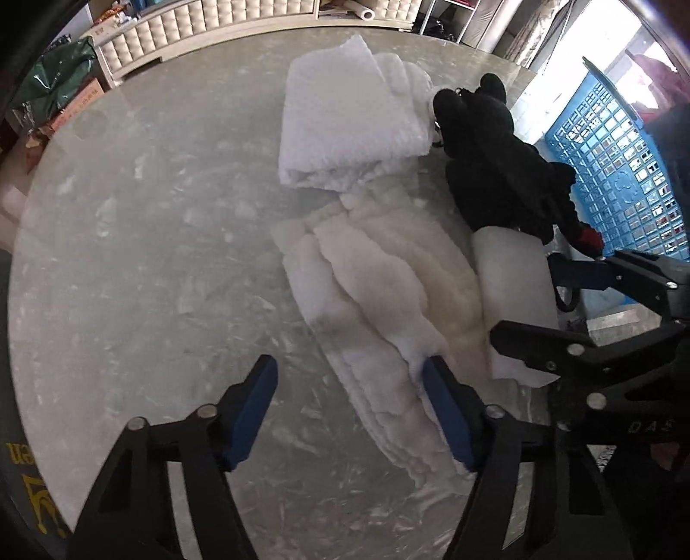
Operator: How much more depth does point (240, 152) have than point (513, 185)?
[A] 2 centimeters
[B] 5 centimeters
[C] 3 centimeters
[D] 8 centimeters
Robot: [C]
Operator: Find the depth of point (187, 272).
[A] 12 centimeters
[B] 8 centimeters
Robot: [A]
Operator: depth check: point (431, 167) vs point (188, 166), which is farther
[A] point (431, 167)
[B] point (188, 166)
Robot: [A]
